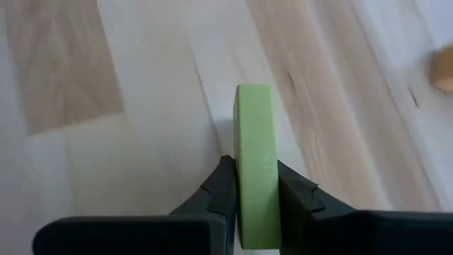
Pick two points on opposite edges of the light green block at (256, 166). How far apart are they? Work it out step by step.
Physical size ≈ 1.5 cm
Endpoints: (237, 167), (276, 165)
Size in the image = √((276 - 237)² + (167 - 165)²) = 39 px
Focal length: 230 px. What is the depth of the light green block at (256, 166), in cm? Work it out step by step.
Depth = focal length × physical size / size in the image = 230 × 1.5 / 39 = 8.8 cm
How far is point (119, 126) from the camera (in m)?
0.12
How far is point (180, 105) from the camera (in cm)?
12.9
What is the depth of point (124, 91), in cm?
12.6
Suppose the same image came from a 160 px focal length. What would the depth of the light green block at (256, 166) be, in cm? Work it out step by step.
Depth = focal length × physical size / size in the image = 160 × 1.5 / 39 = 6.2 cm
